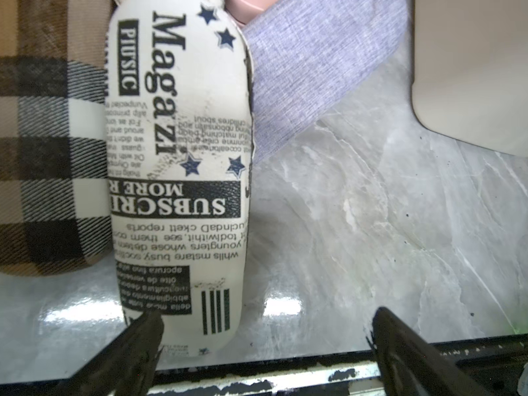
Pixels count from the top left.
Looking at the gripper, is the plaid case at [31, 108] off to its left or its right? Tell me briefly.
The plaid case at [31, 108]? left.
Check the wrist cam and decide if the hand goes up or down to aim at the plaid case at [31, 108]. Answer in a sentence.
Move the hand up.
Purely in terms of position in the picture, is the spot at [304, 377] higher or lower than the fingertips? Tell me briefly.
In the picture, the spot at [304, 377] appears lower than the fingertips.
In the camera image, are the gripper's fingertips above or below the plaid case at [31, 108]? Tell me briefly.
The gripper's fingertips appear below the plaid case at [31, 108] in the camera image.
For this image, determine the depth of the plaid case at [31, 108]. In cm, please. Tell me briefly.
9.2 cm from the camera.
